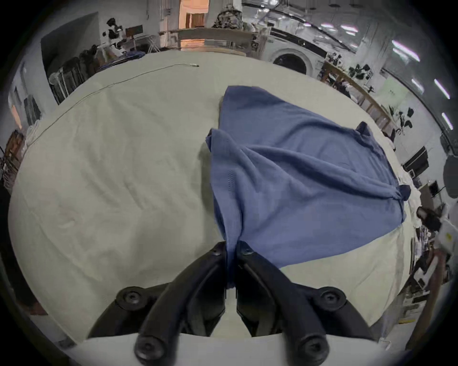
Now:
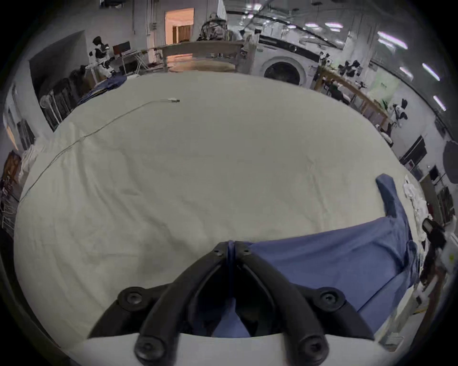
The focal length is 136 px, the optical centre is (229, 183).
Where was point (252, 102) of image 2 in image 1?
[256, 73]
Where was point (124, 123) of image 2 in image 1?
[153, 75]
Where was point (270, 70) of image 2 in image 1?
[279, 61]
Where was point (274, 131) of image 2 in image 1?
[271, 89]
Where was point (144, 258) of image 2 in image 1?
[161, 136]
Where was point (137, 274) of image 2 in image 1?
[150, 148]
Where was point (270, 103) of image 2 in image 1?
[271, 76]
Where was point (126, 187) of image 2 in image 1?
[155, 103]
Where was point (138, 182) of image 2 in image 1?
[166, 100]
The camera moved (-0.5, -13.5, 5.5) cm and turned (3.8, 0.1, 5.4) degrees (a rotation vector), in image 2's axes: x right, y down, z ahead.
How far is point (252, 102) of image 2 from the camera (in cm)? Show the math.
Same point in image 1: (256, 73)
Lens distortion: too large to triangulate
Depth by eye ≈ 33.6 cm
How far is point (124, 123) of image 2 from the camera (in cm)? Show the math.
Same point in image 1: (153, 75)
Lens distortion: too large to triangulate
Depth by eye ≈ 23.8 cm
